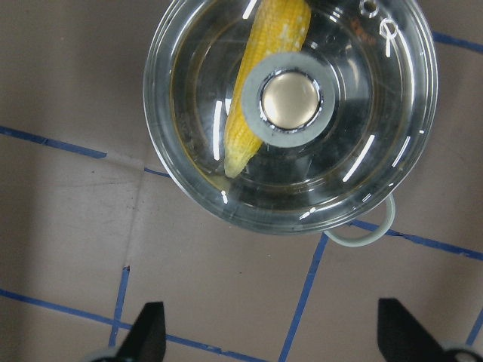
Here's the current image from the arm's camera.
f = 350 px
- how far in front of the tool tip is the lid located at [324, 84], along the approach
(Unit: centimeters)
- Still 10.1 centimeters.
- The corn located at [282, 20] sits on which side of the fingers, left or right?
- I'd say right.
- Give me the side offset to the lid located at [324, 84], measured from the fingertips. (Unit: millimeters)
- Probably 46 millimeters right.
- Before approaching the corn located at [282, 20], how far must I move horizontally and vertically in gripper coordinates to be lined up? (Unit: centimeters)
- Shift 2.3 centimeters right and 18.2 centimeters up.
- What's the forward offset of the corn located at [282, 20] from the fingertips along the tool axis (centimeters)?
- 17.2 centimeters along the approach axis.
